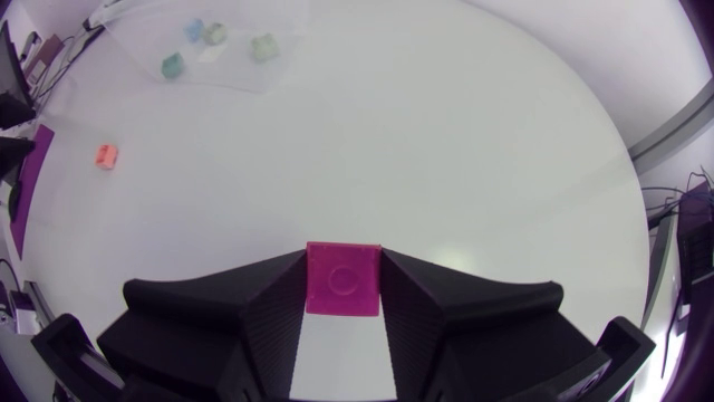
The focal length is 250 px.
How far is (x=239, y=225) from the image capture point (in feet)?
0.763

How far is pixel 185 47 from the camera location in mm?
326

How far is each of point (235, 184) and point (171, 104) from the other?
180 mm

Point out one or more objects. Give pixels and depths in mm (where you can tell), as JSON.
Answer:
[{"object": "red brick", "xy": [343, 280], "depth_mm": 98}, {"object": "orange brick", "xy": [106, 155]}]

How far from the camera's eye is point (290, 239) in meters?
0.230

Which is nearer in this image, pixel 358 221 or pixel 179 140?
pixel 358 221

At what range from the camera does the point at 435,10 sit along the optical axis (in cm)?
36.9

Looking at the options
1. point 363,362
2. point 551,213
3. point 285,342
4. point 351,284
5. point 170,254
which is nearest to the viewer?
point 285,342

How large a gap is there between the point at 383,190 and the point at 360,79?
14.6 centimetres

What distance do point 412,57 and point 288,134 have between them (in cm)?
20.5

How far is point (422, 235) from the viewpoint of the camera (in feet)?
0.769

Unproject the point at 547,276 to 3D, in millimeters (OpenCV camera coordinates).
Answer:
(238, 105, 218)

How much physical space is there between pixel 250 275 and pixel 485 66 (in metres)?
0.414

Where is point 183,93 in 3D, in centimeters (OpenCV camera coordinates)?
(-23.3, -13.5, 28.9)

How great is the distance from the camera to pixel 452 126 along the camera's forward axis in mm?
277

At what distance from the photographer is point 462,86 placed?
30.1 centimetres

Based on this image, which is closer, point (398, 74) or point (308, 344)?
point (308, 344)

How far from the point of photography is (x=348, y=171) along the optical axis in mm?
254
